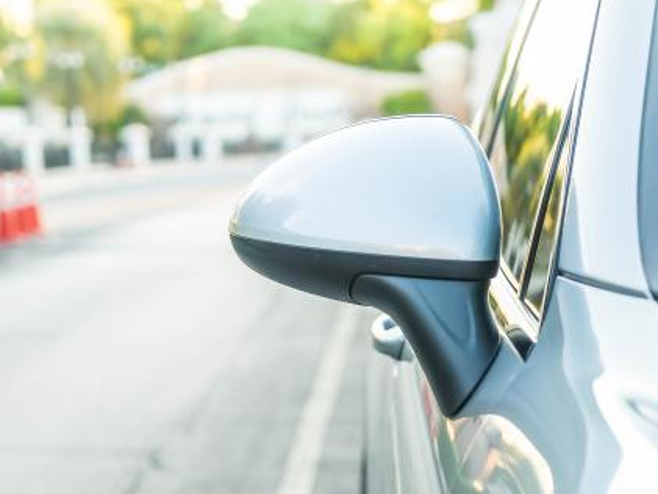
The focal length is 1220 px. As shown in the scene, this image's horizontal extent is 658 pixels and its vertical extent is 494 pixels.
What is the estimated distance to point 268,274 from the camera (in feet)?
4.56

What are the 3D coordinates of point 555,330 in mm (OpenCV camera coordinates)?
(220, 81, 1196)

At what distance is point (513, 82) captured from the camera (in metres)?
2.15

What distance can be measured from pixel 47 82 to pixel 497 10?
38.1m

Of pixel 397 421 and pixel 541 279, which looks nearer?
pixel 541 279

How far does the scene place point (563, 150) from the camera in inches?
54.8

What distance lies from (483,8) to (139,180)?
23.6 m

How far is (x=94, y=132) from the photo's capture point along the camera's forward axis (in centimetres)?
5999

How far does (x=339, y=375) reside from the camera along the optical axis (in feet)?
25.1

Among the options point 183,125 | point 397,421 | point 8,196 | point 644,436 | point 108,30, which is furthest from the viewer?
point 183,125

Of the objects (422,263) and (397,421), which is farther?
(397,421)

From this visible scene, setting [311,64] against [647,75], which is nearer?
[647,75]

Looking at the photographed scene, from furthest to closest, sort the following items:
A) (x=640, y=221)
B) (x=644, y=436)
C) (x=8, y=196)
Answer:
1. (x=8, y=196)
2. (x=640, y=221)
3. (x=644, y=436)

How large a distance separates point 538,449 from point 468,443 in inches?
9.0

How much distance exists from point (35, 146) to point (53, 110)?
18808 mm

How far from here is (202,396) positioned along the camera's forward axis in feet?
22.8

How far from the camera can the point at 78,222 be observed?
70.1 feet

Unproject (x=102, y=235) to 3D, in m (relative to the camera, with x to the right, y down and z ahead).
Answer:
(-3.45, -0.18, 18.45)

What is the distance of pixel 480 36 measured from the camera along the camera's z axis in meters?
22.0

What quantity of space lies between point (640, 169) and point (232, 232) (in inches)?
18.5

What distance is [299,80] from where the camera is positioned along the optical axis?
74045 millimetres

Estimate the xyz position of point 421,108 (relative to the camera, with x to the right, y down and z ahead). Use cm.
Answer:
(469, -705, 6268)

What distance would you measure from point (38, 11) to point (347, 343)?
52086 millimetres
